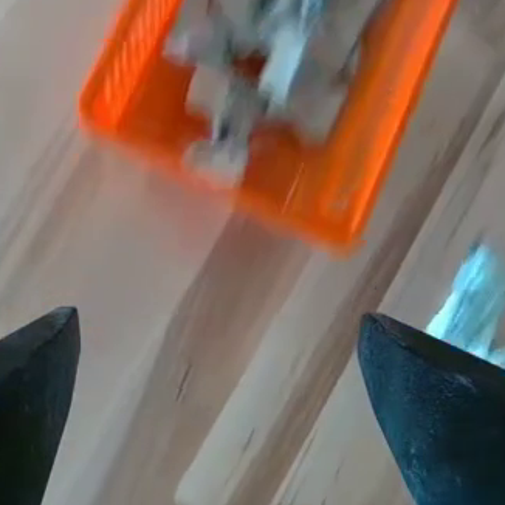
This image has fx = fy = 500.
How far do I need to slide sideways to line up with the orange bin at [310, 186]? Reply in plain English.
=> The left-right offset of the orange bin at [310, 186] with respect to the end effector is 4.9 cm right.
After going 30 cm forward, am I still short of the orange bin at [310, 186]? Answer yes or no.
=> No
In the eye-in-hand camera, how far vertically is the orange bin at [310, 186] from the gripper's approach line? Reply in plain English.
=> In the end effector frame, the vertical misalignment between the approach axis and the orange bin at [310, 186] is 0.4 cm up.
